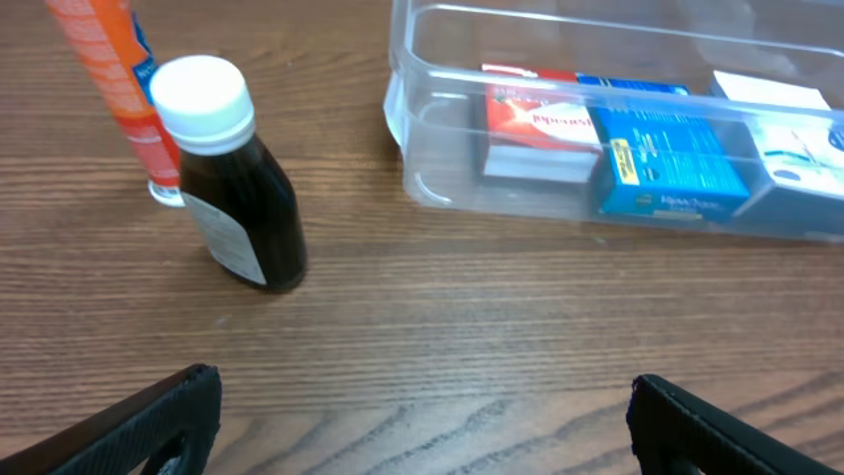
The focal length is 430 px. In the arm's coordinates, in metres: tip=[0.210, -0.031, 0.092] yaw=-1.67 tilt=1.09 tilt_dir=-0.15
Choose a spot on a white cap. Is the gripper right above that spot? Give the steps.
White cap: at (198, 87)
Spot straight below the gripper: (395, 465)
Gap right in the image ≈ -0.074 m
Gap up in the image ≈ 0.091 m
Image right, in the arm's axes = (cos(yaw), sin(yaw)) = (cos(-1.67), sin(-1.67)) = (-0.099, -0.995)
Image up, in the arm's axes = (-sin(yaw), cos(yaw)) = (0.995, -0.099)
Move = gap right · image right + gap up · image up = -0.074 · (-0.099, -0.995) + 0.091 · (0.995, -0.099) = (0.098, 0.065) m
New position = tip + move = (0.210, -0.031) + (0.098, 0.065) = (0.308, 0.034) m
Length of the move = √(0.098² + 0.065²) = 0.118 m
Lined up (within 0.02 m)? 0.118 ≥ 0.02, so no
